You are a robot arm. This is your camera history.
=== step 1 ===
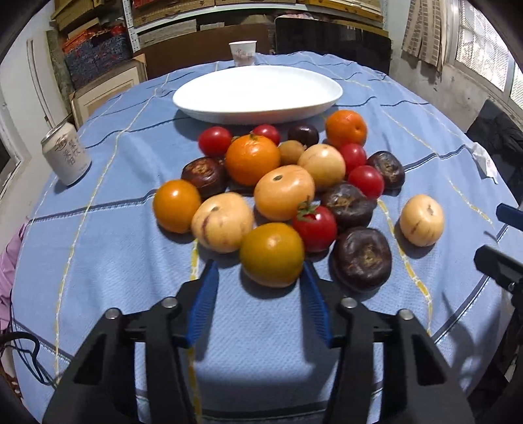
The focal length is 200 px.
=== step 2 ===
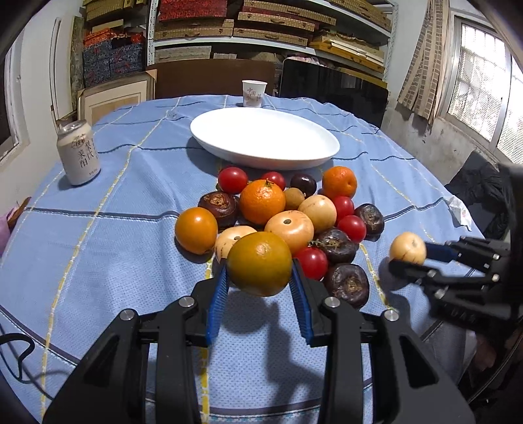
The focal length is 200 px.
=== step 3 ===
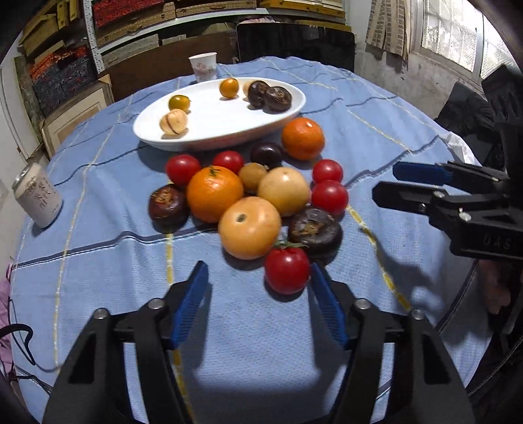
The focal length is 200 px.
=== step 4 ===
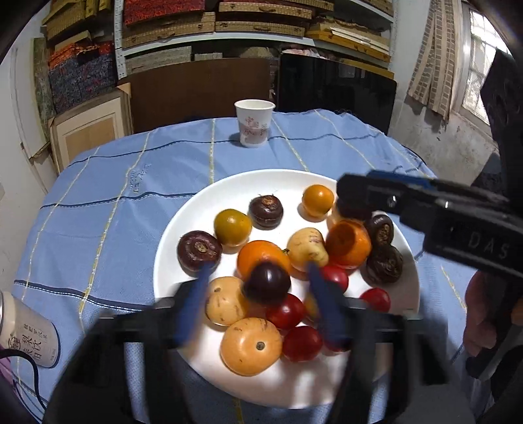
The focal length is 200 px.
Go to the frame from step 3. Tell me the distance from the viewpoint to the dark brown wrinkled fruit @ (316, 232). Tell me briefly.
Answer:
The camera is 5.2 inches from the dark brown wrinkled fruit @ (316, 232).
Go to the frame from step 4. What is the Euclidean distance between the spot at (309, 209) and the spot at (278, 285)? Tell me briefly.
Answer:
~5.1 inches
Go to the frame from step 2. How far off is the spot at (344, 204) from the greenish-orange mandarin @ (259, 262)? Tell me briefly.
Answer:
Approximately 6.2 inches.
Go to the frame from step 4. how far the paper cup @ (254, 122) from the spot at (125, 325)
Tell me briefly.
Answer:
They're about 13.6 inches apart.
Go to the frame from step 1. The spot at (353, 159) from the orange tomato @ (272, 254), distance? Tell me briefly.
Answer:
That's roughly 4.8 inches.
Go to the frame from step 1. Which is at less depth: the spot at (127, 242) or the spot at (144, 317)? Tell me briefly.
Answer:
the spot at (144, 317)
